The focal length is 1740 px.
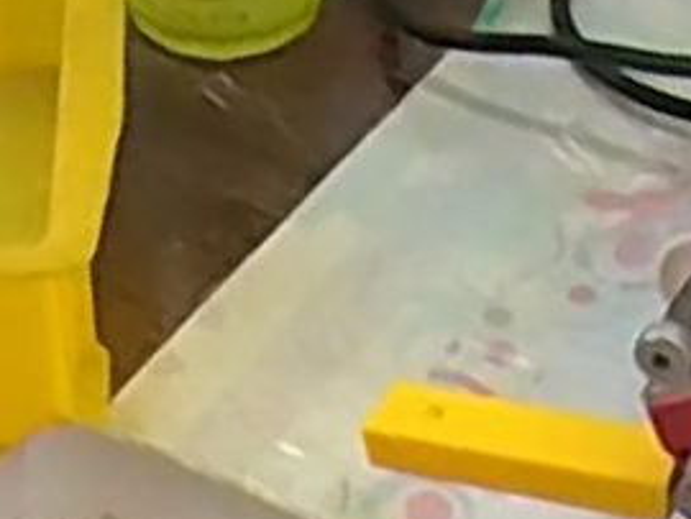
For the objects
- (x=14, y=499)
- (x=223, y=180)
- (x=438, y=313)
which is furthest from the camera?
(x=223, y=180)

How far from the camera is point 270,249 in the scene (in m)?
0.486

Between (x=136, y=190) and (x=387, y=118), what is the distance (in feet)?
0.259

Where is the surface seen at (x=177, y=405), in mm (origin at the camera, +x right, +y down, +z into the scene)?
(-43, 37, 445)

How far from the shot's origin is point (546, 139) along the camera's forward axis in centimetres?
51.7

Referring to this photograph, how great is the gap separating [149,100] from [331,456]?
15.4cm

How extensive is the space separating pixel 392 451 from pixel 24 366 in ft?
0.397

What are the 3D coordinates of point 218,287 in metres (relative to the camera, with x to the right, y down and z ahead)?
(-0.034, 0.008, 0.475)

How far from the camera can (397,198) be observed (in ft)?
1.647

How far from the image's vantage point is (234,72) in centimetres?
54.7

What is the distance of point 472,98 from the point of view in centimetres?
53.4

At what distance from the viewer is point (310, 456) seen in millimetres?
432

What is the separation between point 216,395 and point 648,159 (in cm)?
15.0

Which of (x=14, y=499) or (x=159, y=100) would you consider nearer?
(x=14, y=499)

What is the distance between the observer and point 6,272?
1.235 feet

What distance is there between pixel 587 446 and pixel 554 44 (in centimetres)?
25.8

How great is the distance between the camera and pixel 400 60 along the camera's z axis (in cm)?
55.3

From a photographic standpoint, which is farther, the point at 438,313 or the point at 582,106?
the point at 582,106

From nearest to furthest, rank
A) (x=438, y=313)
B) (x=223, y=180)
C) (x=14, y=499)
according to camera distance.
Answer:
(x=14, y=499) < (x=438, y=313) < (x=223, y=180)

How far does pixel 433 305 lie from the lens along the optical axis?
46.8 cm

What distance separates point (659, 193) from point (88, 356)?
172mm

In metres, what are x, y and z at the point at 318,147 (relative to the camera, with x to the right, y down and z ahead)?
(-0.008, -0.034, 0.530)

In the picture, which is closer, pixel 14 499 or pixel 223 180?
pixel 14 499
